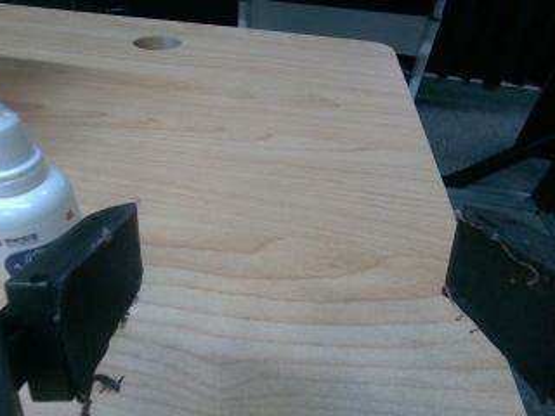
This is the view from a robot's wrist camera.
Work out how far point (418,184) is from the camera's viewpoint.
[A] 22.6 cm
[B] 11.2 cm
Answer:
[A] 22.6 cm
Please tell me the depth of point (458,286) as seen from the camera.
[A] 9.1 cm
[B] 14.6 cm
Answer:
[A] 9.1 cm
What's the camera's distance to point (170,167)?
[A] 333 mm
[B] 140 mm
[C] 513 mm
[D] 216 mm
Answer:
[D] 216 mm
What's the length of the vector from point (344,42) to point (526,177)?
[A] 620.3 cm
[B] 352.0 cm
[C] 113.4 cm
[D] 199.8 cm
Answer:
[C] 113.4 cm
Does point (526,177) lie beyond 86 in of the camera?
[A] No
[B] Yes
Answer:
[A] No
